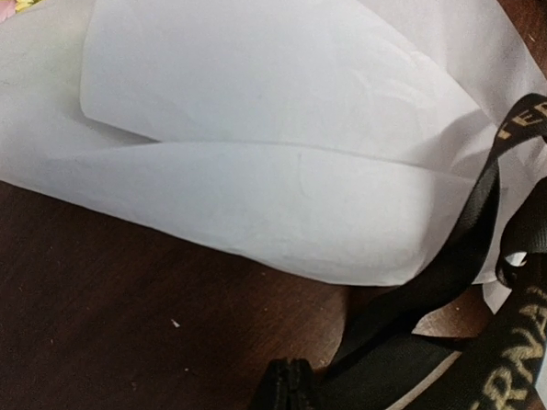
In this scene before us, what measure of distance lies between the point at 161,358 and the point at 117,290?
37mm

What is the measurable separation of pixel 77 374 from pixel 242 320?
0.09 meters

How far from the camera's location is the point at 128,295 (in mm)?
126

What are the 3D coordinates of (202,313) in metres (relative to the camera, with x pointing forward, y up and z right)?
(0.126, -0.046, -0.031)

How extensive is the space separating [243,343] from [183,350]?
0.088ft

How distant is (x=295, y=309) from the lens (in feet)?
0.42

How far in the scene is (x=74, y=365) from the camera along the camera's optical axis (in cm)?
11.6

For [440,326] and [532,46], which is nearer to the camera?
[440,326]

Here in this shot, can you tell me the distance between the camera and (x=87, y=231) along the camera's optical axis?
132 mm

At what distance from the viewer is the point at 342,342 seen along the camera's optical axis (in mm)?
124

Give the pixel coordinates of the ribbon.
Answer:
[461,258]

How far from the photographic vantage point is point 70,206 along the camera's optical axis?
0.13m

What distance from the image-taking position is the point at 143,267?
5.09 inches

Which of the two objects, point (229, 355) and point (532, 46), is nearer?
point (229, 355)

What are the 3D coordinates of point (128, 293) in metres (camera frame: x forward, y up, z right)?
(0.126, -0.040, -0.066)

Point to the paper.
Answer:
(259, 120)

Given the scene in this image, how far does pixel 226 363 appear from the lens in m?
0.12

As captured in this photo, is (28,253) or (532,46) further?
(532,46)

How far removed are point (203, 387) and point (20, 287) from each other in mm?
110
